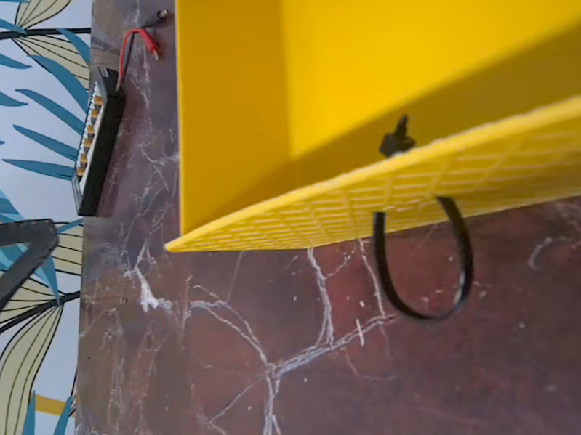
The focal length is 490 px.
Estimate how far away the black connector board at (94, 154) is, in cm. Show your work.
Real span ≈ 15.3 cm
Endpoints: (83, 215), (111, 70)
Apparent span = sqrt((111 - 83)^2 + (215 - 70)^2) = 148 px
Distance = focal length * real span / apparent span = 490 * 15.3 / 148 = 50.7 cm
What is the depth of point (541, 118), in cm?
7.0
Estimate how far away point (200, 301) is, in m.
0.31
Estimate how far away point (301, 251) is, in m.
0.23
